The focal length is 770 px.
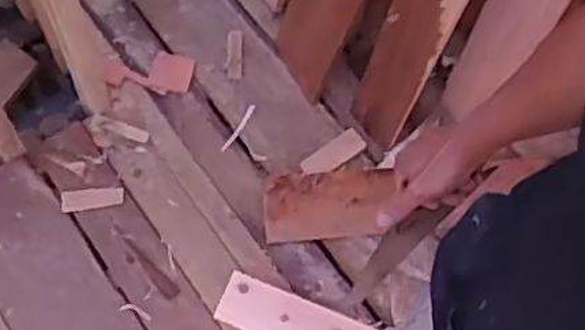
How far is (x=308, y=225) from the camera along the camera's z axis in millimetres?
1437

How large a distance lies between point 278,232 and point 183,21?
0.52 meters

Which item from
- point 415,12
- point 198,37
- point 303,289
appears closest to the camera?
point 415,12

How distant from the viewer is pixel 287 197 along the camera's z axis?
1.44 m

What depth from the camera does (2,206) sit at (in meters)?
1.44

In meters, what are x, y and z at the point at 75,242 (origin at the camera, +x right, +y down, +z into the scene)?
(-0.397, 0.141, 1.411)

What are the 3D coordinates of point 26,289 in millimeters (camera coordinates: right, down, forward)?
(-475, 223, 1379)

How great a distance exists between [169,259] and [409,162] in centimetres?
76.2

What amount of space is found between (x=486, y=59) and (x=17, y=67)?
1.13 meters

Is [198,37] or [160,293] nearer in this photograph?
[160,293]

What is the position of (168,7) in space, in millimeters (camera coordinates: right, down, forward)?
(-268, -341, 1644)

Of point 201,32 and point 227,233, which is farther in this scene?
point 201,32

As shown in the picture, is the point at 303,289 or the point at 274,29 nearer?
the point at 303,289

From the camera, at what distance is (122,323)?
1362 mm

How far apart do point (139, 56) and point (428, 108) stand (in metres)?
0.60

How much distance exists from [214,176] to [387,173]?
0.33 m

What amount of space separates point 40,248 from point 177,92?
1.335 ft

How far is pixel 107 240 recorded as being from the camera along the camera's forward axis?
1.42 meters

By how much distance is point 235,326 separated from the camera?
1.37m

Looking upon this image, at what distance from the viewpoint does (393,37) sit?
132.2 cm

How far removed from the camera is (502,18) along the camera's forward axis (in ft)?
4.04

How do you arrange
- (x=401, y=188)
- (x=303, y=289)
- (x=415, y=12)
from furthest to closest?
(x=303, y=289)
(x=415, y=12)
(x=401, y=188)

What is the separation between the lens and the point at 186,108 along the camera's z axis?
61.03 inches
